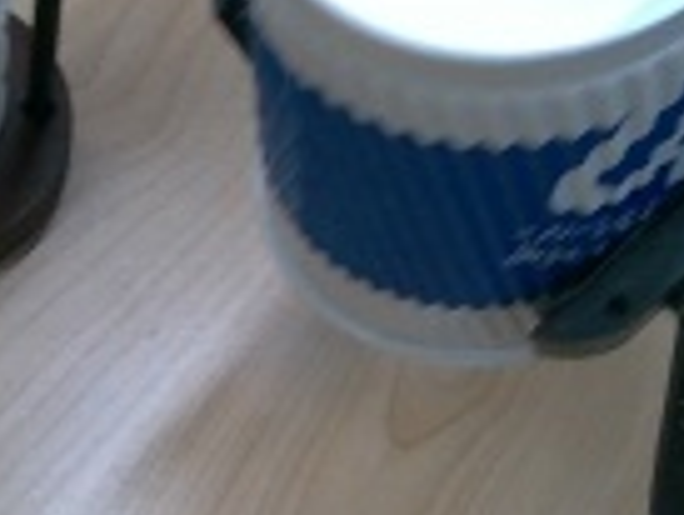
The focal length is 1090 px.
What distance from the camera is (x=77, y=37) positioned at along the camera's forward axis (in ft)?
0.98

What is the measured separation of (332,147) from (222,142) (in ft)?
0.49

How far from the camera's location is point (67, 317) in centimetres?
24.2

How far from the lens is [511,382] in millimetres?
264

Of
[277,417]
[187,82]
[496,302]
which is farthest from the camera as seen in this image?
[187,82]

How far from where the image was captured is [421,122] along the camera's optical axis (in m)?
0.13

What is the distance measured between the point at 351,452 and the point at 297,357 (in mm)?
26

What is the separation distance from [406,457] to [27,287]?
0.09 metres

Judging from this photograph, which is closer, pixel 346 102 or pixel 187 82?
pixel 346 102

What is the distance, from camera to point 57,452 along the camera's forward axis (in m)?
0.22

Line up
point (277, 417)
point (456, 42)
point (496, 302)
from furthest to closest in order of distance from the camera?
point (277, 417) → point (496, 302) → point (456, 42)

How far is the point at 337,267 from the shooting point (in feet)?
0.55

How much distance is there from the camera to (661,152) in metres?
0.15

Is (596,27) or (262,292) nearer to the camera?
(596,27)

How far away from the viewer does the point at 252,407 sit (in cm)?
24.0

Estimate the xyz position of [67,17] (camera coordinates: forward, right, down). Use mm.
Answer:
(304, -79, -69)

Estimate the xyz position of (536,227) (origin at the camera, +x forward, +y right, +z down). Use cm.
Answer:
(15.0, 2.4, -0.4)

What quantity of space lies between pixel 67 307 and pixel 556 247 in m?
0.13

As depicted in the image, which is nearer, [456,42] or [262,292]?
[456,42]

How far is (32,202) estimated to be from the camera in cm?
24.7

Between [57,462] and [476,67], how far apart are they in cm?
13.5

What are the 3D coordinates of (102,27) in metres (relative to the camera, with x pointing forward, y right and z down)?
(0.304, -0.069, -0.066)

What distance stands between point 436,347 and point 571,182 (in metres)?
0.04
